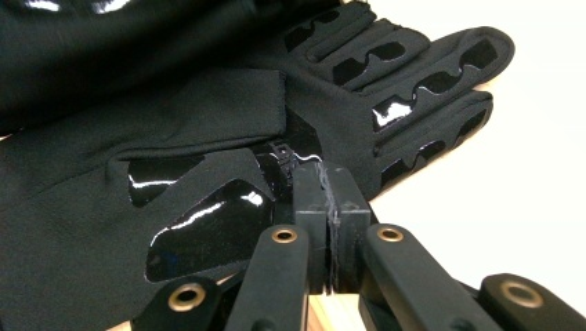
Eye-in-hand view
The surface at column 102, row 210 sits 5.1 in from the camera.
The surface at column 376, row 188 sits 5.2 in from the camera.
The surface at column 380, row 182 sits 5.2 in from the camera.
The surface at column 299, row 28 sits 7.3 in from the camera.
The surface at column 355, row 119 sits 5.8 in from the camera.
